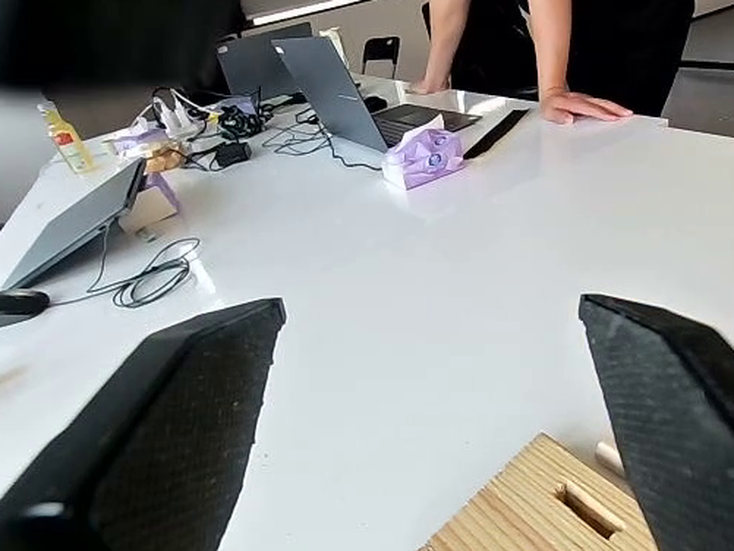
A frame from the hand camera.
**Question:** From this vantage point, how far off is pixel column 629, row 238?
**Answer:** 476 millimeters

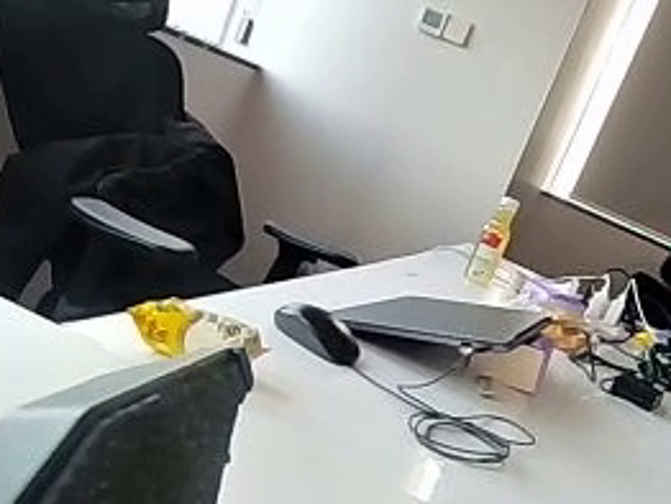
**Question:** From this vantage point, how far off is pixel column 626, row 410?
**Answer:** 1058 millimeters

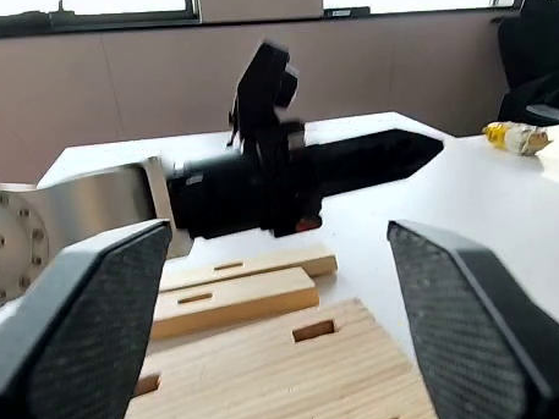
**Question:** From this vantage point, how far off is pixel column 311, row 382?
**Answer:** 242 millimeters

